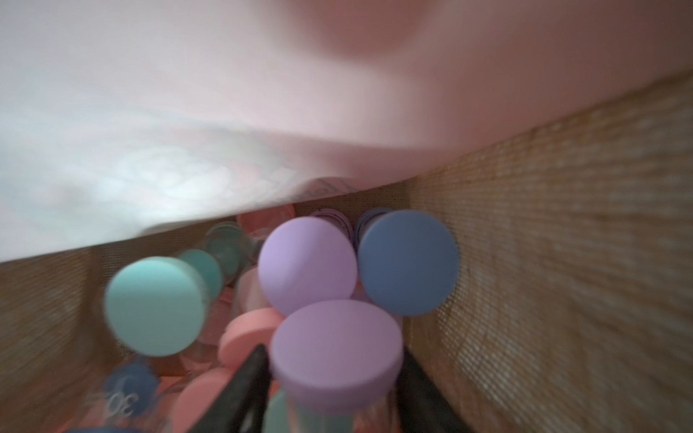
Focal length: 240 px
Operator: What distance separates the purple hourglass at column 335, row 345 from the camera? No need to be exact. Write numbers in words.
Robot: Three inches
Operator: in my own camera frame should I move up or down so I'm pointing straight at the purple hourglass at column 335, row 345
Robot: Up
